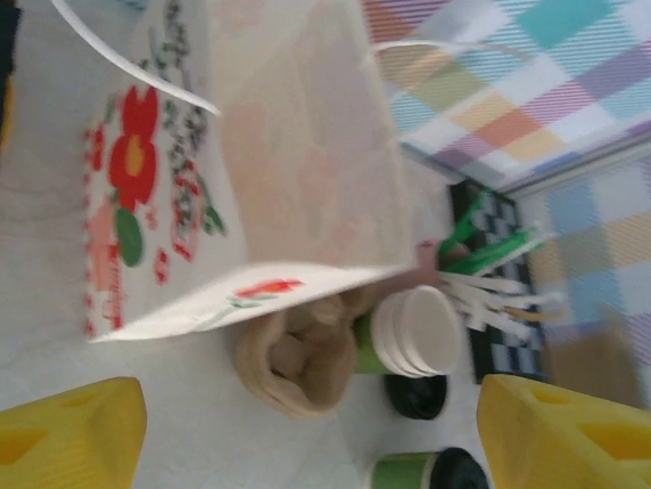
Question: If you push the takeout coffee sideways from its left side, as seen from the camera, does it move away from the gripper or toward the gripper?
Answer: away from the gripper

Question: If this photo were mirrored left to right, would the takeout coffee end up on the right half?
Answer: no

